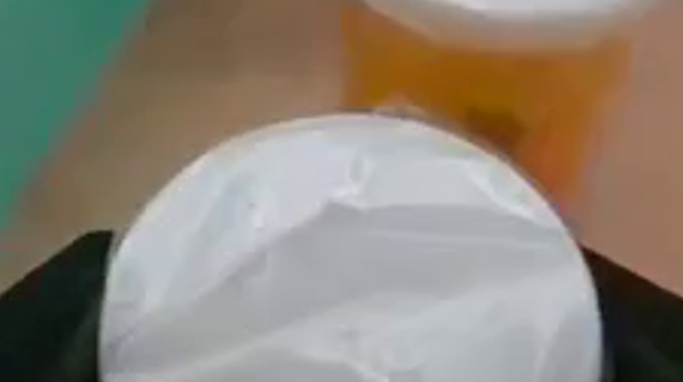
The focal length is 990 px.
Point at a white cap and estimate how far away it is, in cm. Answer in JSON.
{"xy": [353, 316], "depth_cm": 8.9}
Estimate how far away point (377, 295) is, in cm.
9.0
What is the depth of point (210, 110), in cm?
19.2
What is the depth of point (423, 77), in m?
0.130
